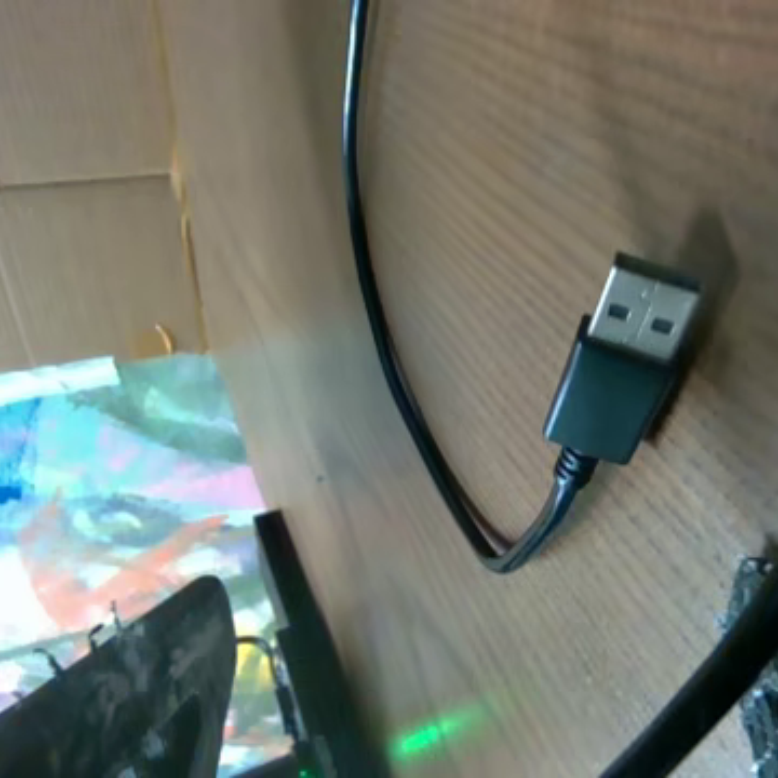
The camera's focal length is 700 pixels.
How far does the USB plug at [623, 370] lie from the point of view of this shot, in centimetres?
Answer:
9.8
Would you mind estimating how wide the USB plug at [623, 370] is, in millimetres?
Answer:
15
